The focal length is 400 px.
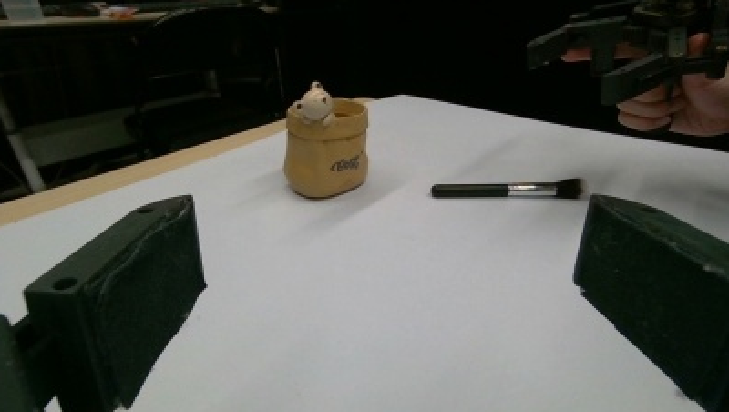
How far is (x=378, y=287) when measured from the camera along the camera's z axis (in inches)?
10.78

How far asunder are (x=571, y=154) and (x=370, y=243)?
1.049ft

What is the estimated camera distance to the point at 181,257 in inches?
3.45

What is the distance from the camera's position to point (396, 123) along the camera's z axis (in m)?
0.591

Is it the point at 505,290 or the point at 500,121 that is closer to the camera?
the point at 505,290

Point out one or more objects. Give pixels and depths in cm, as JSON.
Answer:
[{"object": "bristle tuft", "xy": [571, 186], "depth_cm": 38.3}, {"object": "slim makeup brush", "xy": [507, 188], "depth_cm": 38.6}, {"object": "metal ferrule", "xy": [531, 188], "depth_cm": 38.6}]

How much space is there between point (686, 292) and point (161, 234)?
0.326ft

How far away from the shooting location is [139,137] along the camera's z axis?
1293 mm

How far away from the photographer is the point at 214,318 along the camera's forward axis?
24.6 centimetres

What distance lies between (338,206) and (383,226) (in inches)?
2.14

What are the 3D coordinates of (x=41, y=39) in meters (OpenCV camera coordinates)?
(-0.883, -0.455, 1.068)

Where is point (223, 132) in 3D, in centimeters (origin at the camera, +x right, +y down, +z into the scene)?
(-46.0, -24.0, 128.3)

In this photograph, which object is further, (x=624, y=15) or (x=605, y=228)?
(x=624, y=15)

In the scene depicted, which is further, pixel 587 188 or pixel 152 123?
pixel 152 123

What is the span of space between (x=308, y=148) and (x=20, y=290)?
23.5 centimetres

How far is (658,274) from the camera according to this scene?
0.243 feet

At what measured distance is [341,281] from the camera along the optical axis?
0.914 ft

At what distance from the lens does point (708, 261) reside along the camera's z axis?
6.6 centimetres
